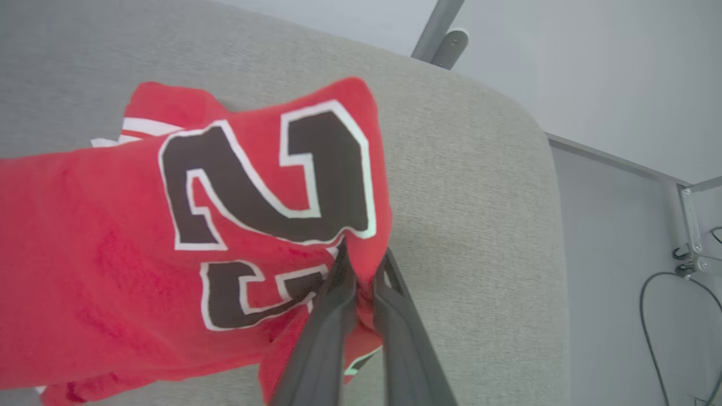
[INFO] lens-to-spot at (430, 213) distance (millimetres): 237
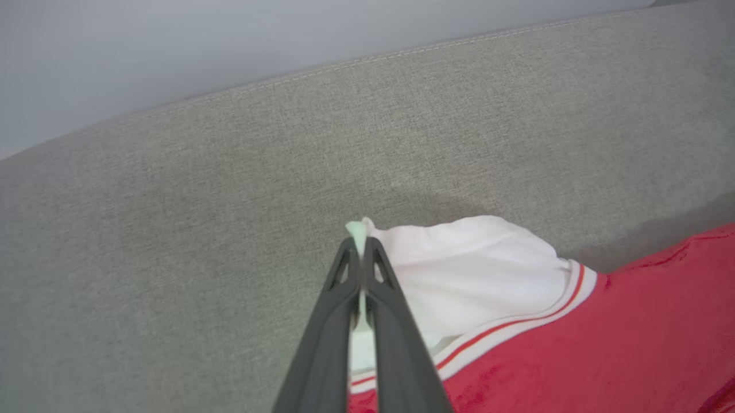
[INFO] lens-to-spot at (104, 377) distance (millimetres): 179
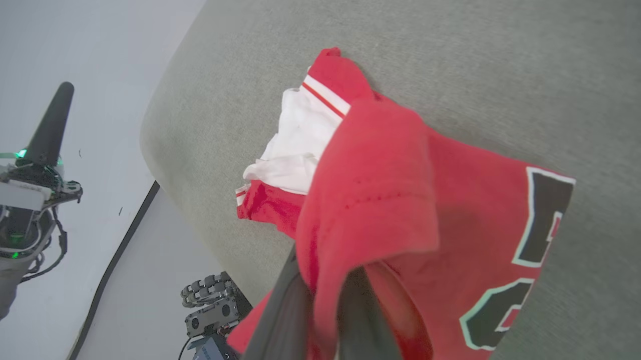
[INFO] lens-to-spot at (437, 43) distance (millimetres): 215
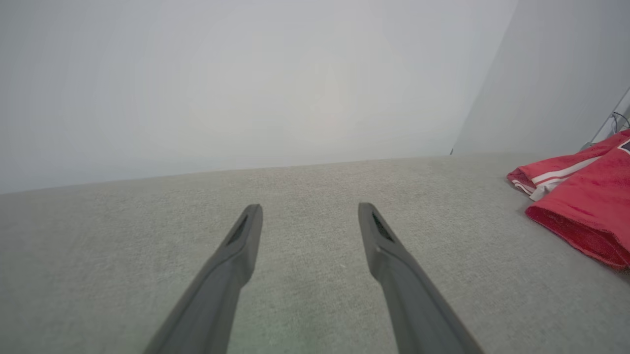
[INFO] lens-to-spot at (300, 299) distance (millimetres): 168
